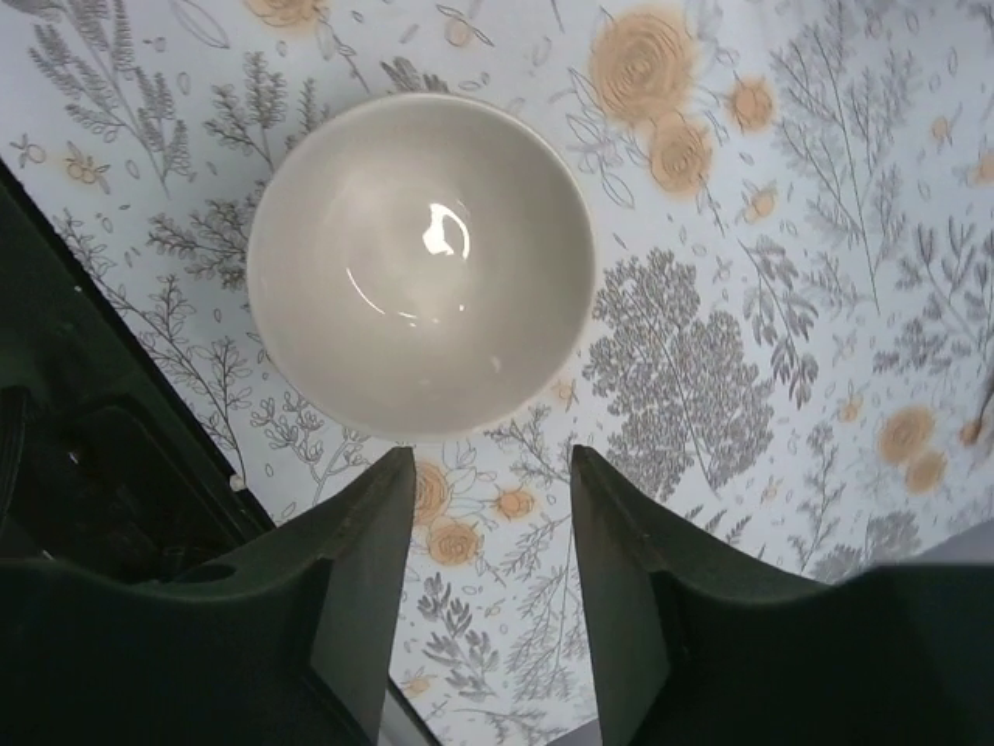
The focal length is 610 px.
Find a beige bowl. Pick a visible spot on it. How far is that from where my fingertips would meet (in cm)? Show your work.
Where the fingertips would meet: pixel (491, 458), depth ≈ 14.9 cm
Beige bowl: pixel (423, 268), depth ≈ 26.3 cm
Forward = object depth − fingertip depth = 26.3 − 14.9 = 11.4 cm
Right of the fingertips ≈ -3.1 cm
Down from the fingertips ≈ -6.7 cm
Distance = √(forward² + right² + down²) = √(11.4² + (-3.1)² + (-6.7)²) = 13.6 cm
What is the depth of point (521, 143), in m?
0.207
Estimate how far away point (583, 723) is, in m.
0.413
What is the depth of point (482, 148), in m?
0.225
